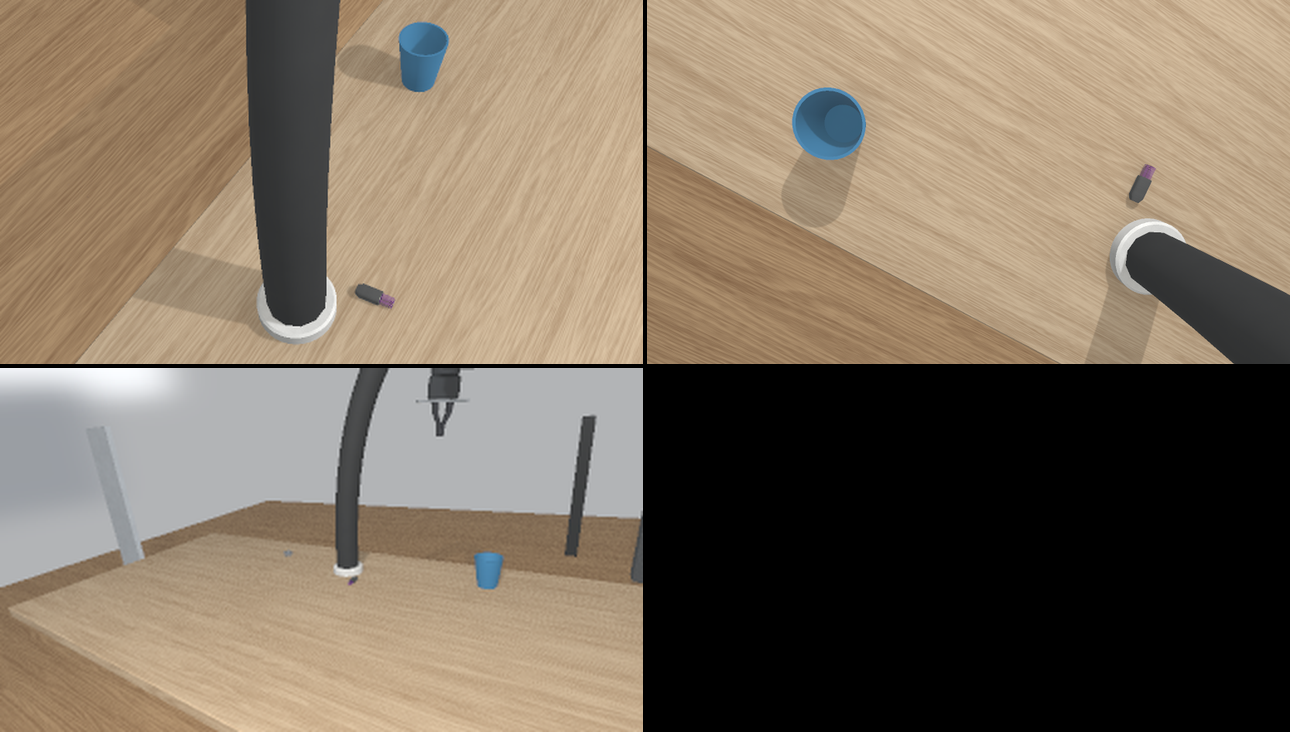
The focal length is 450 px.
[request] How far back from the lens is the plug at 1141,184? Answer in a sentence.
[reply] Relative to the camera, the plug at 1141,184 sits at a depth of 53 cm.
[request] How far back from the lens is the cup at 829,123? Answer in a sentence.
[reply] Relative to the camera, the cup at 829,123 sits at a depth of 49 cm.
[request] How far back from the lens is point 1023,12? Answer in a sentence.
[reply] Relative to the camera, point 1023,12 sits at a depth of 50 cm.
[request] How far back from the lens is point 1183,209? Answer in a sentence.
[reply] Relative to the camera, point 1183,209 sits at a depth of 55 cm.
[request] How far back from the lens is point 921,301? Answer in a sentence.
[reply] Relative to the camera, point 921,301 sits at a depth of 149 cm.
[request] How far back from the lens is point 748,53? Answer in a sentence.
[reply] Relative to the camera, point 748,53 sits at a depth of 48 cm.
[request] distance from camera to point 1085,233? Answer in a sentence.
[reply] The distance between the camera and point 1085,233 comes out to 54 cm.
